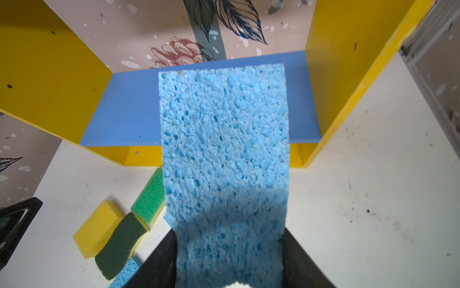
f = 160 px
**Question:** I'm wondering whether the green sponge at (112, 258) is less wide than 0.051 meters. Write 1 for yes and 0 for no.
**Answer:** 0

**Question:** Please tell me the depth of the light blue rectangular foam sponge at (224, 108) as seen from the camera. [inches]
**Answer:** 3.4 inches

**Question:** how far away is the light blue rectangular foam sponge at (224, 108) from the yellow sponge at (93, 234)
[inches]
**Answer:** 19.2 inches

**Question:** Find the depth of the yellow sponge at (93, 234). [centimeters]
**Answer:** 38.1 centimeters

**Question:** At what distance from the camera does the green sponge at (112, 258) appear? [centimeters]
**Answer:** 35.8 centimeters

